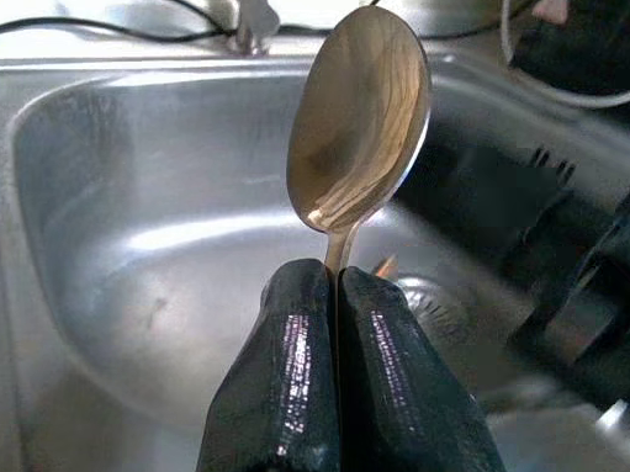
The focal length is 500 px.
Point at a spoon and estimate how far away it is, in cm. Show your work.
Location: (360, 123)
Opposite edges: (324, 232), (396, 16)
Apparent size = √((396 − 324)² + (232 − 16)²) = 228 px
True size ≈ 5.5 cm
Depth = focal length × true size / apparent size = 500 × 5.5 / 228 = 12.1 cm
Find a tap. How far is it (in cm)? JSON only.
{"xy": [259, 21], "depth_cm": 44.7}
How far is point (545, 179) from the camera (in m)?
0.495
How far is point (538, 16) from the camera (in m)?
0.546
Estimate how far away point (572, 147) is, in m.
0.471
